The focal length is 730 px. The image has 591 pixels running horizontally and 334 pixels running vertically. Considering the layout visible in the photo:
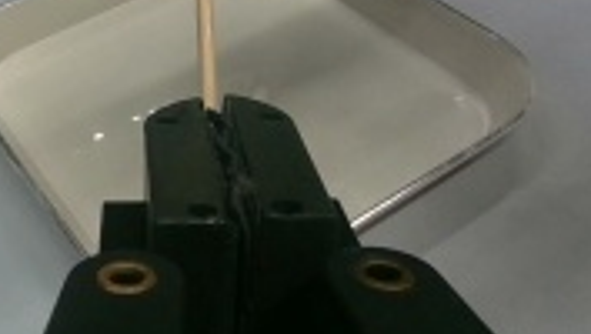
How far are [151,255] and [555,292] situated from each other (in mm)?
156

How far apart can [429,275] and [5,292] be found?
0.151 meters

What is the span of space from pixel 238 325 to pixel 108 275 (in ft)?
0.059

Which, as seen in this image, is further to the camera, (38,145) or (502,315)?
(38,145)

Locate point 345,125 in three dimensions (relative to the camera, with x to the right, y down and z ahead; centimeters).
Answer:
(1.5, -1.4, 24.2)

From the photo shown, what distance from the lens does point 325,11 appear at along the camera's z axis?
28.1 centimetres

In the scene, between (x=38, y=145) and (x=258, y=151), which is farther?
(x=38, y=145)

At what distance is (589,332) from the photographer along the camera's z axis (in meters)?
0.200

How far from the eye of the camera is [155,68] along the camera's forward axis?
25.6 cm

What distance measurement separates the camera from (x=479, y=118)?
0.809ft

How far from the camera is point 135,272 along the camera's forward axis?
74mm

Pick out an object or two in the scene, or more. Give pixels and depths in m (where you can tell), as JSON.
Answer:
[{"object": "thin wooden skewer", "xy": [205, 45]}, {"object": "white tray", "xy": [11, 145], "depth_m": 0.209}]

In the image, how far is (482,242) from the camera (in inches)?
8.52

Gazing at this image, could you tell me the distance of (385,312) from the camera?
0.235ft

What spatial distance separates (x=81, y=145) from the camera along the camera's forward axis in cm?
23.0

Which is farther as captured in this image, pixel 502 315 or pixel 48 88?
pixel 48 88

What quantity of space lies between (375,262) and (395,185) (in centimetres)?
14.8

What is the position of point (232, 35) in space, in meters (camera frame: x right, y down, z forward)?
(-0.024, -0.049, 0.270)
